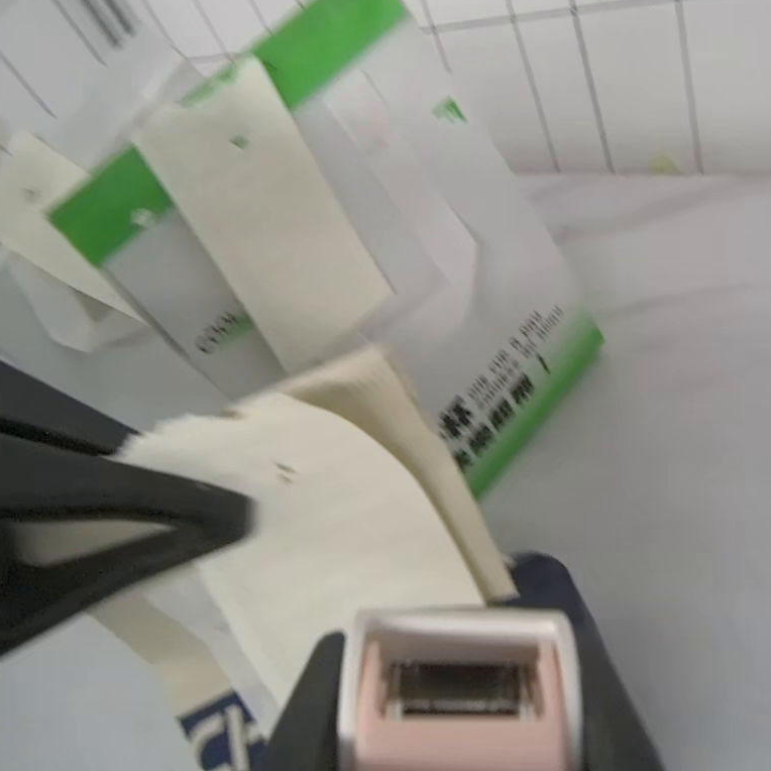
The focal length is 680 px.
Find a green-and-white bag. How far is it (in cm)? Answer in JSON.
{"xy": [308, 217], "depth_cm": 34.6}
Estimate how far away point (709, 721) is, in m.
0.312
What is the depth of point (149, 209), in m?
0.316
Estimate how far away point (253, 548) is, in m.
0.190
